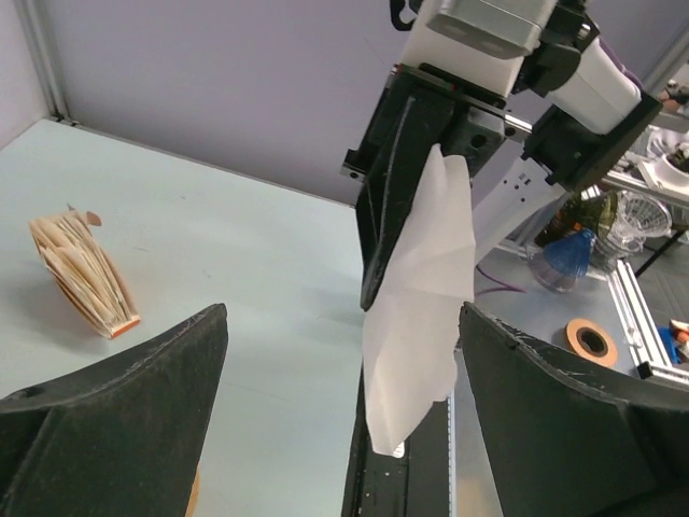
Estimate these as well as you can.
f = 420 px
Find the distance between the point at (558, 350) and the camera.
99 mm

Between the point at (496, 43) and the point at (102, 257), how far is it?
536 mm

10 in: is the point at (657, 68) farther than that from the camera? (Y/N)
Y

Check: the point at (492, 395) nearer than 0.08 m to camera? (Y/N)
N

